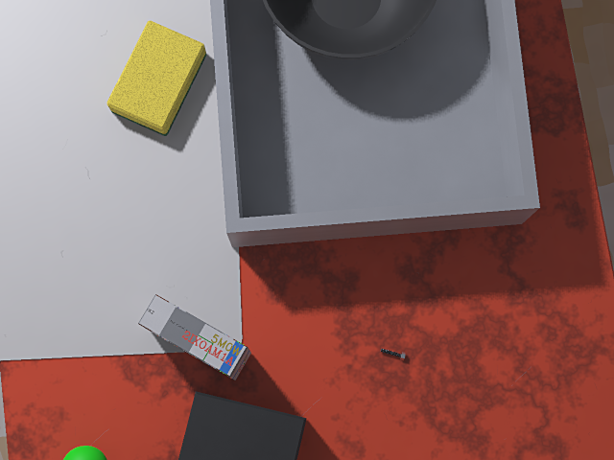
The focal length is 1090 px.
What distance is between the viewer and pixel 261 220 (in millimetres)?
900

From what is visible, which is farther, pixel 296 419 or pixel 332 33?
pixel 332 33

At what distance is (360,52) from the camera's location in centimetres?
97.4

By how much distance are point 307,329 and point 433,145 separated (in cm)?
20.1

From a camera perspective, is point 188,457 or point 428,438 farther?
point 428,438

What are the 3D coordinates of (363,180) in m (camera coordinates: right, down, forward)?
(0.050, -0.044, 0.981)

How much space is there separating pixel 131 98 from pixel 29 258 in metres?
0.169

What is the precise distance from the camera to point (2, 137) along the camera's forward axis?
38.93 inches

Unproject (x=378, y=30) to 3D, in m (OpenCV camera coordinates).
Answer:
(0.065, -0.183, 0.997)

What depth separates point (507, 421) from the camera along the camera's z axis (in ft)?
3.112

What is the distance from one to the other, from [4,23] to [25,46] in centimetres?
3.0

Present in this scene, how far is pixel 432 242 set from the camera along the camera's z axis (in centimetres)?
97.6

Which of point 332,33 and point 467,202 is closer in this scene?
point 467,202

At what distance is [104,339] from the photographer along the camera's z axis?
0.957 m

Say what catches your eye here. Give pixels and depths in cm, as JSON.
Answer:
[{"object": "box", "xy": [195, 336], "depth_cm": 88.3}]

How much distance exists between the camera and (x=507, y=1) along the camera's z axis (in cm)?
93.5

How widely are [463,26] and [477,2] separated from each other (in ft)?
0.088

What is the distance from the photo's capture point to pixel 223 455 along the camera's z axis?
2.913 ft
